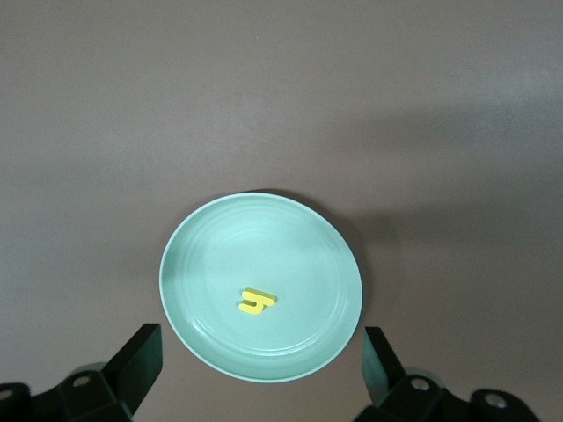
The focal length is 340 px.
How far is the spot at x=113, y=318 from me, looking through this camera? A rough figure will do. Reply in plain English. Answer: Around 39 cm.
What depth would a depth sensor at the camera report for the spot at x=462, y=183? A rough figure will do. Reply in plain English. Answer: That's 31 cm.
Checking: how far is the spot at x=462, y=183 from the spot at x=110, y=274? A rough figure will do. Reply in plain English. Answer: Somewhere around 37 cm.
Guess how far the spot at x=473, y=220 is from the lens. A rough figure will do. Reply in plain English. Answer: That's 31 cm.
